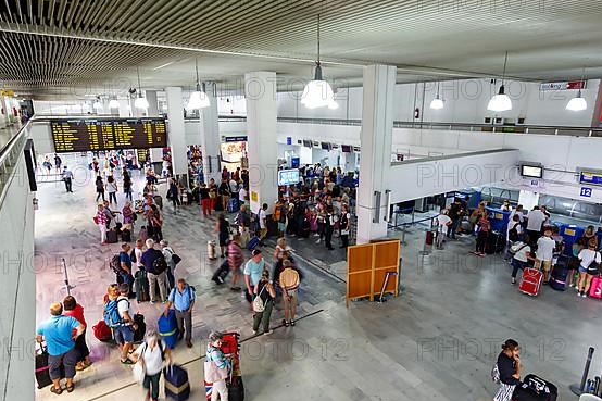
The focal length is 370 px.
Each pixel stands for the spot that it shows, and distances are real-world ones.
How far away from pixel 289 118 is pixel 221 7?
2009 cm

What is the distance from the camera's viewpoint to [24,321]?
3.53m

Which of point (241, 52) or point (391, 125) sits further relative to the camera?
point (391, 125)

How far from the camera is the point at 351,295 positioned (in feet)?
24.3

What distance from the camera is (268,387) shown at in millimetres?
5184

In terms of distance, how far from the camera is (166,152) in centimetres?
2646

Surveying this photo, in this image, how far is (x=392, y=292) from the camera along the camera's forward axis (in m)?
7.87

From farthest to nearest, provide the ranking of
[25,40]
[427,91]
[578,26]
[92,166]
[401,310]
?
[92,166]
[427,91]
[401,310]
[25,40]
[578,26]

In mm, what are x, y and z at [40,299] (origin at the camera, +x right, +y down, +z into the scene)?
(-5242, 1995, 7565)

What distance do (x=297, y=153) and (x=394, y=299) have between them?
16371 mm

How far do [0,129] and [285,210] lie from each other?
845 cm

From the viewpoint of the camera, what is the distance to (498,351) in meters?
5.96

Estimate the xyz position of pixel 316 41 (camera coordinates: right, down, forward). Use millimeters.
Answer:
(241, -2406, 5686)

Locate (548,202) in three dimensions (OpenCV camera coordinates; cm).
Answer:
(867, 8, 1293)

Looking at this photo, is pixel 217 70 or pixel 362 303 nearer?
pixel 362 303

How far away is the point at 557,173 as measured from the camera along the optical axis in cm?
1054

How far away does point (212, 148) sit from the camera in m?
15.7

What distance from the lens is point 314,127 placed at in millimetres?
18902

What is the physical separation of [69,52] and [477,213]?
11.1 meters

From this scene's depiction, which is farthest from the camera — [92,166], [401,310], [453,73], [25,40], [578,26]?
[92,166]

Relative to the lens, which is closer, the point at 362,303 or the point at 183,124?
the point at 362,303

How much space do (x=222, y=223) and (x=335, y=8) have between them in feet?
22.3

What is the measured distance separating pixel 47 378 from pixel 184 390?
191 cm
